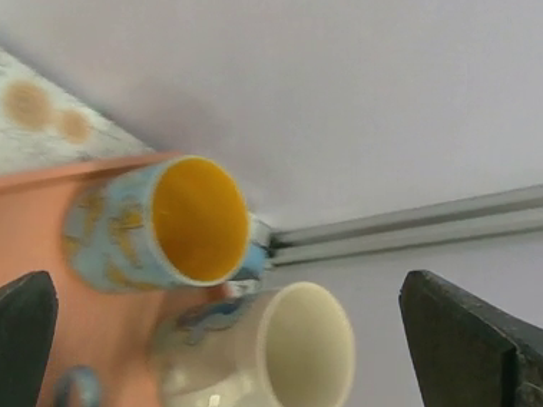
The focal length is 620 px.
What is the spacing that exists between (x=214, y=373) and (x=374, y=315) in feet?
0.641

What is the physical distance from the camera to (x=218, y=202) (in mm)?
421

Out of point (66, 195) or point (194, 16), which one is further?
point (66, 195)

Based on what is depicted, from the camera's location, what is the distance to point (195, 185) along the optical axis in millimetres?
418

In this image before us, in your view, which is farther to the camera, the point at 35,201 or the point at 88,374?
the point at 35,201

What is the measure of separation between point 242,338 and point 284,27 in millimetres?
198

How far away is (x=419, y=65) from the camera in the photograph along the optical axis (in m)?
0.397

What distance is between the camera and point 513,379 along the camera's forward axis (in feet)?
0.311

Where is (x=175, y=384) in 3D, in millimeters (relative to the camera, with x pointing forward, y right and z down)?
(434, -69, 128)

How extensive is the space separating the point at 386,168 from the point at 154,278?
218 mm

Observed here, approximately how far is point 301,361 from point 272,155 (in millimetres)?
174

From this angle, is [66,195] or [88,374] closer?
[88,374]

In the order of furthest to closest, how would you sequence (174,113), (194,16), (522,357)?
(174,113), (194,16), (522,357)

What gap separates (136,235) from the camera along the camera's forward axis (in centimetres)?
37.0

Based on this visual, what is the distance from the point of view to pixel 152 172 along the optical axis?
1.246ft

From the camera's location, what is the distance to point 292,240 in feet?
2.110

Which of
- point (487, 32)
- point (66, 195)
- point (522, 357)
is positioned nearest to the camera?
point (522, 357)

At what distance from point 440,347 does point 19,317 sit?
0.085 m

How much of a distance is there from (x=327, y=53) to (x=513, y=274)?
233 mm

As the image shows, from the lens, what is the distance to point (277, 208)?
1.992 feet

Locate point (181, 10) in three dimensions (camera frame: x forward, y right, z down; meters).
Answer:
(0.393, -0.058, -0.123)

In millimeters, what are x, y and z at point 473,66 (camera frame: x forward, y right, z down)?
(389, 123, -84)

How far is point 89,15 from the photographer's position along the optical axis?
0.412 metres
